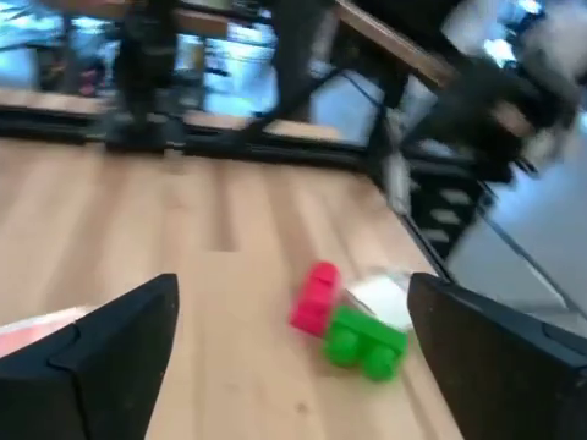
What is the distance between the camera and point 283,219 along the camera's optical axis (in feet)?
1.624

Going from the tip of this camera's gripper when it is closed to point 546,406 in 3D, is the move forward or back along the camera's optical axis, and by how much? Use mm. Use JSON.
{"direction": "back", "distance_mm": 44}

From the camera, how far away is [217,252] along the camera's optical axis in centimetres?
41.4

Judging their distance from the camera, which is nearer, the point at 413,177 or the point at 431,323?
the point at 431,323

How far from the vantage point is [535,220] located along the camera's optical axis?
8.539ft

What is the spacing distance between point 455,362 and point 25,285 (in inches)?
13.98

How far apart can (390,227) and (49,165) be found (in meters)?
0.448

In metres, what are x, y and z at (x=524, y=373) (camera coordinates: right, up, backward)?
(0.039, -0.026, -0.070)

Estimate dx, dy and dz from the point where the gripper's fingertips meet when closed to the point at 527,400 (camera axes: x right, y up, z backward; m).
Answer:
(0.038, -0.011, 0.040)

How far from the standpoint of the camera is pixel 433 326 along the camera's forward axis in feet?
0.319

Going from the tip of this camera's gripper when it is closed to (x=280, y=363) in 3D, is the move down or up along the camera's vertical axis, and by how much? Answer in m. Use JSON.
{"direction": "down", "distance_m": 0.096}

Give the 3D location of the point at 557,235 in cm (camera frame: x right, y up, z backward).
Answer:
(158.2, -9.3, -249.1)

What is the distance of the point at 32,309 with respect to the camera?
303 millimetres

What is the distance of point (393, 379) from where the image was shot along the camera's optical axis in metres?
0.332

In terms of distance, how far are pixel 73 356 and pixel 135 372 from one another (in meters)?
0.018

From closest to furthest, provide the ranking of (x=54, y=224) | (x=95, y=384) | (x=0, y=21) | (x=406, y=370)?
(x=95, y=384) → (x=406, y=370) → (x=54, y=224) → (x=0, y=21)

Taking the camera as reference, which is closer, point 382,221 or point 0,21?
point 382,221

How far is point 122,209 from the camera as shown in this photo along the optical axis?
0.438 metres

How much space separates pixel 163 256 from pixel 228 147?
0.244 metres

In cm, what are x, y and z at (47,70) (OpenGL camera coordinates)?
(-131.9, 80.3, -201.4)

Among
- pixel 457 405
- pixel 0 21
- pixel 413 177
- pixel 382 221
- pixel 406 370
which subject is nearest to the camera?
pixel 457 405

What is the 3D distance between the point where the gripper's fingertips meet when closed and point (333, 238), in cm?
37.6

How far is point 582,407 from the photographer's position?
60mm

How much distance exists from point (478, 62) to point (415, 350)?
257 millimetres

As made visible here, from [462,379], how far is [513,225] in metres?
2.718

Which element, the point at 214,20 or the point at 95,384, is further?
the point at 214,20

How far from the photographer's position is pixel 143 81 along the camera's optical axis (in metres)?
0.514
